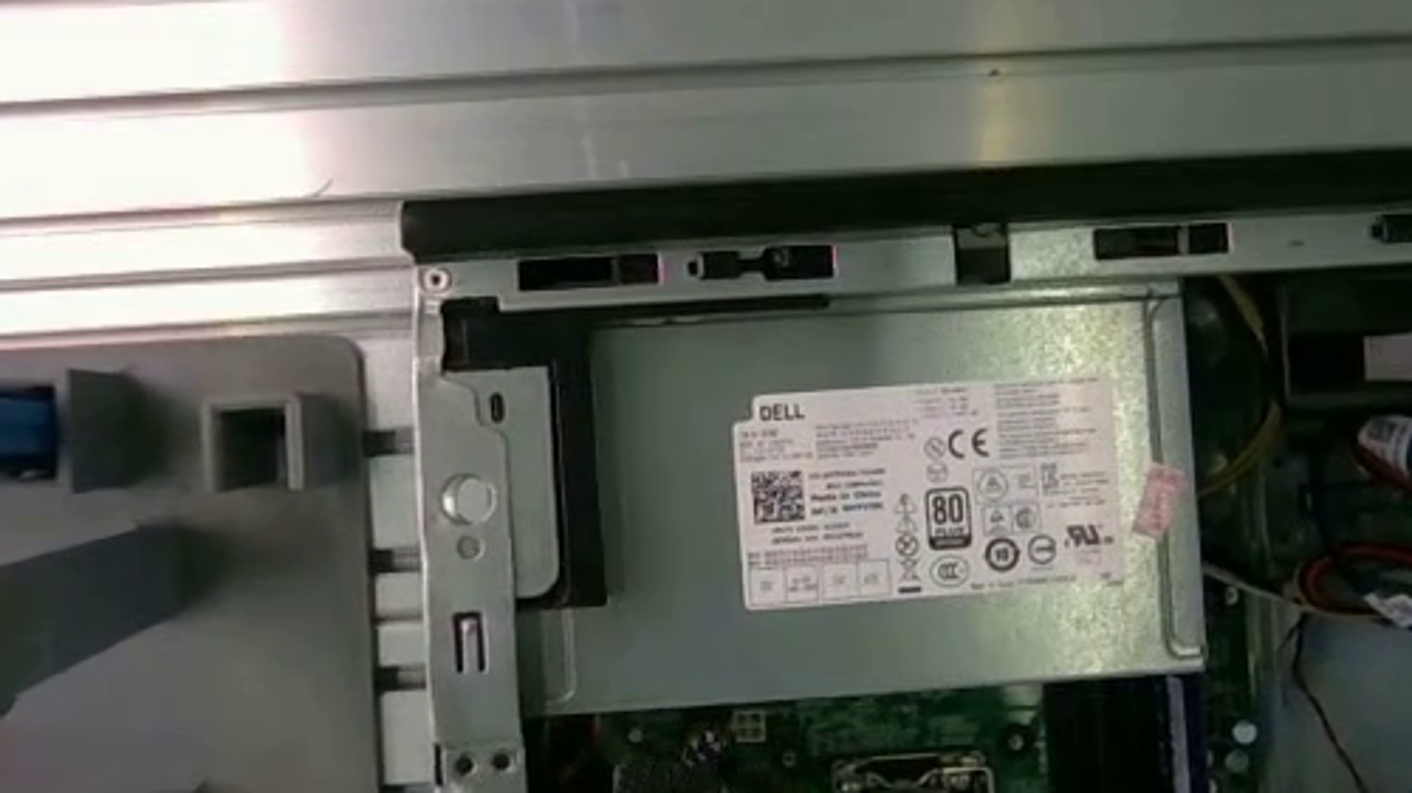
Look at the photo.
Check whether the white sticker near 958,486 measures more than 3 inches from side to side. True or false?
false
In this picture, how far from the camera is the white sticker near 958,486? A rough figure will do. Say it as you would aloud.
nine inches
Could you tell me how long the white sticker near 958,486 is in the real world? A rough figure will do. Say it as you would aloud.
three inches
